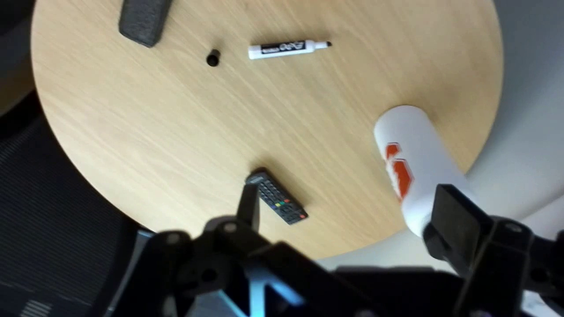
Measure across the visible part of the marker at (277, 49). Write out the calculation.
Physical size ≈ 11.9 cm
Edge pixels: (248, 52), (331, 44)
Size in the image = √((331 - 248)² + (52 - 44)²) = 83 px
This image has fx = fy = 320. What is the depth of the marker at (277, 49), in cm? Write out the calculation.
Distance = focal length × physical size / size in the image = 320 × 11.9 / 83 = 45.9 cm
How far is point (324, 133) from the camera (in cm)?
56.5
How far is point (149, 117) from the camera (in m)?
0.539
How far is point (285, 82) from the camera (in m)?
0.502
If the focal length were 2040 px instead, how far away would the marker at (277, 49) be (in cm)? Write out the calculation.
Distance = focal length × physical size / size in the image = 2040 × 11.9 / 83 = 292.5 cm
